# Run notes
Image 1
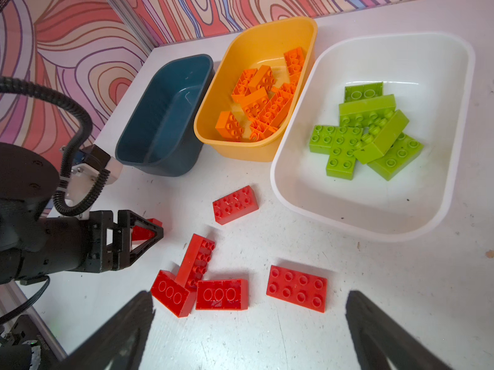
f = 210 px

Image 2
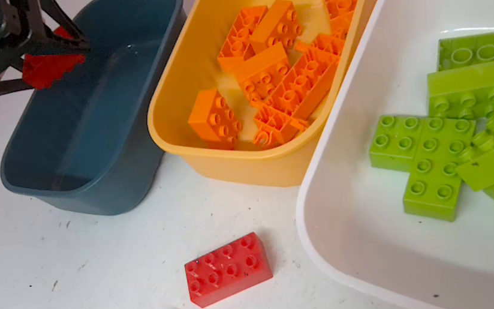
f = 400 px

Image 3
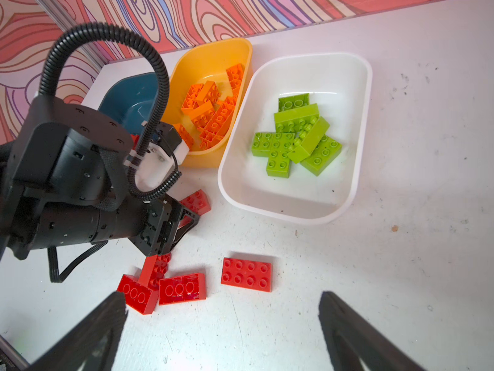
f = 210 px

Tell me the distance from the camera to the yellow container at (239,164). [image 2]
Its depth is about 12.1 in.
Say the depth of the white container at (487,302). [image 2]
Maybe 9.4 in.
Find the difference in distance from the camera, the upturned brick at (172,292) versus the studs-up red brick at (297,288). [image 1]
The upturned brick at (172,292) is farther by 2.1 in.
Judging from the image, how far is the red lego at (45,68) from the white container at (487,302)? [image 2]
Straight line: 15.9 in.
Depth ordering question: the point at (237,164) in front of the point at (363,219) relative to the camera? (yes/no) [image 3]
No
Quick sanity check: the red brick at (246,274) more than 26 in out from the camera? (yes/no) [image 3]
No
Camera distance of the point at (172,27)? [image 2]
It's 16.0 in away.
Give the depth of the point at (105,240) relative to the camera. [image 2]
That's 15.3 in.
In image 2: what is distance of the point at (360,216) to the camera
Looks like 11.7 in.
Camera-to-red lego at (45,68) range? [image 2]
About 15.5 in from the camera.
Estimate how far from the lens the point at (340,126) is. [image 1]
Estimated at 11.2 in.
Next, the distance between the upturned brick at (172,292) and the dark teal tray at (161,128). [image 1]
About 13.2 in, straight-line.
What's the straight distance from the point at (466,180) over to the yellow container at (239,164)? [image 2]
approx 6.0 in
